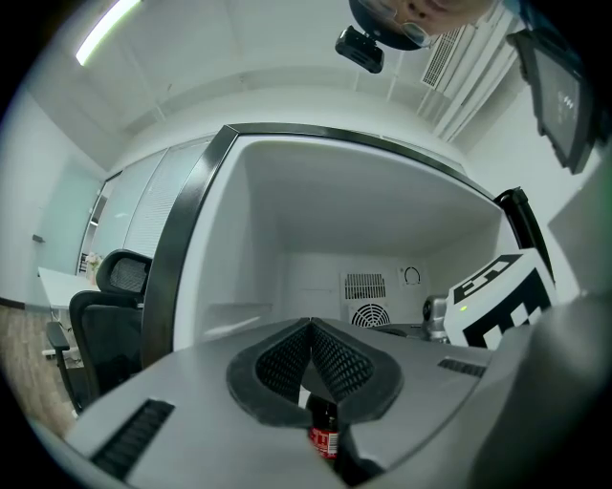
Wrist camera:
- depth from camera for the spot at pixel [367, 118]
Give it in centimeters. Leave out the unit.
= 109.3
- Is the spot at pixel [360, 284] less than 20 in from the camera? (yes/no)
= yes
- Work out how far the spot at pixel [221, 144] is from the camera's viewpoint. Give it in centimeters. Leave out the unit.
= 7.8
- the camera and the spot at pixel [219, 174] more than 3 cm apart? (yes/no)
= yes
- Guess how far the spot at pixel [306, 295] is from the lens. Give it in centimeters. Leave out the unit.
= 24.9
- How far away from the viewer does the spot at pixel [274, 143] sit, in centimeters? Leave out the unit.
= 8.7
